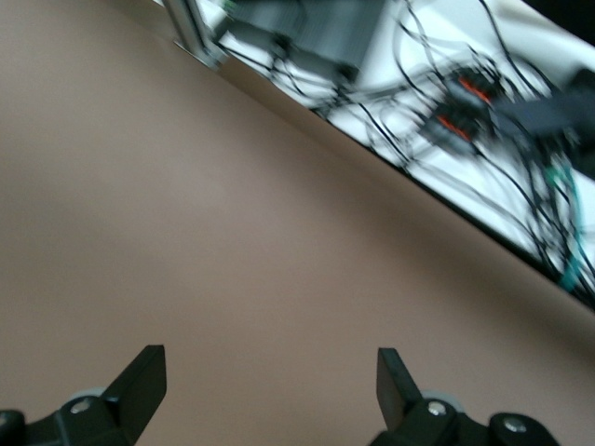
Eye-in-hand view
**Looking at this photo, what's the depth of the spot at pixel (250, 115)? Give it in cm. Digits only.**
60.5

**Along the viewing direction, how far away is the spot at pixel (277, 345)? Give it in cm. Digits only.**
53.1

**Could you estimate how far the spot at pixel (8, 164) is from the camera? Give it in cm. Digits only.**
58.8

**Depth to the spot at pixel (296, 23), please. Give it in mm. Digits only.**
589

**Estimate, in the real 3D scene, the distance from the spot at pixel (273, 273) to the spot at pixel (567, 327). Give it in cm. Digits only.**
45.1

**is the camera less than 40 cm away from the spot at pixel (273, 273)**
no

